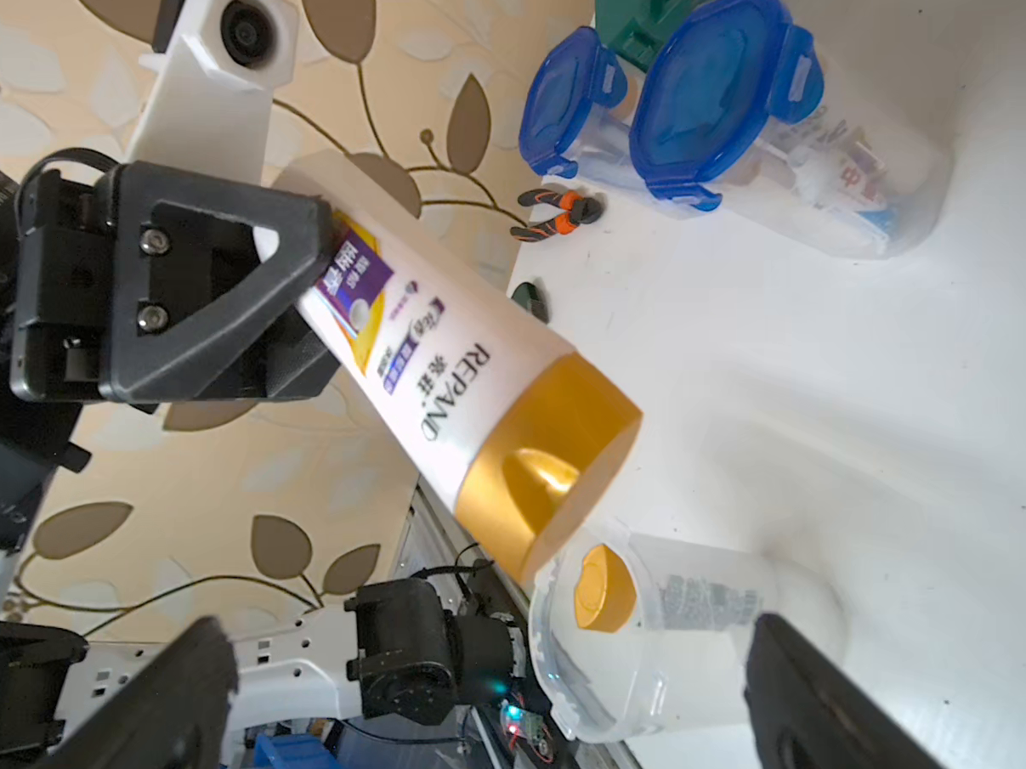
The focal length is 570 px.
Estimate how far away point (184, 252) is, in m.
0.181
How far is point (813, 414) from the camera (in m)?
0.319
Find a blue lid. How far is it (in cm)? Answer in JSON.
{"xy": [734, 75], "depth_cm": 23.4}
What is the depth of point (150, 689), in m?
0.077
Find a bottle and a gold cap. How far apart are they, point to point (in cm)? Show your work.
Bottle: pixel (513, 426), depth: about 11.8 cm
Gold cap: pixel (547, 465), depth: about 11.6 cm
Gap across the image: about 1.0 cm
Depth gap = 11.8 - 11.6 = 0.2 cm
Total distance = sqrt(gap across the image^2 + depth gap^2) = sqrt(1.0^2 + 0.2^2) = 1.0 cm
